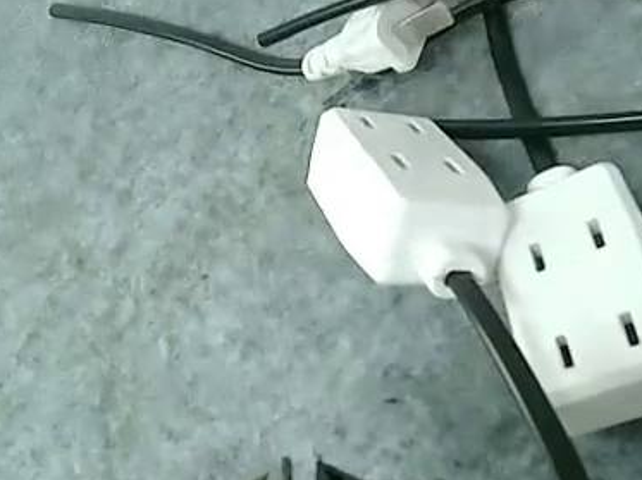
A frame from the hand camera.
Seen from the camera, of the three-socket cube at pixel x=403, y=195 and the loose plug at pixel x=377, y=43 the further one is the loose plug.
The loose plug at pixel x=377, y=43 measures 16 millimeters across.
